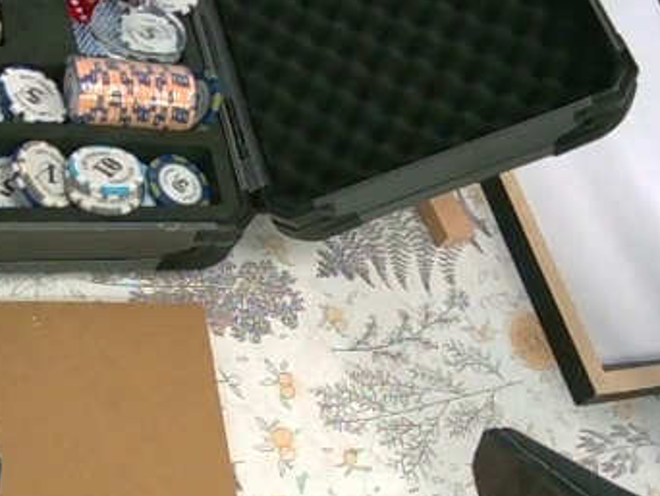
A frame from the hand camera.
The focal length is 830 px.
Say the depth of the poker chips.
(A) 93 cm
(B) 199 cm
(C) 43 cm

C

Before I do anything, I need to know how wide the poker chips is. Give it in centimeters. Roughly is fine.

4 cm.

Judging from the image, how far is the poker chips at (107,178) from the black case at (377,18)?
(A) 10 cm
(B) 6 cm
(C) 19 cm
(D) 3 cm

C

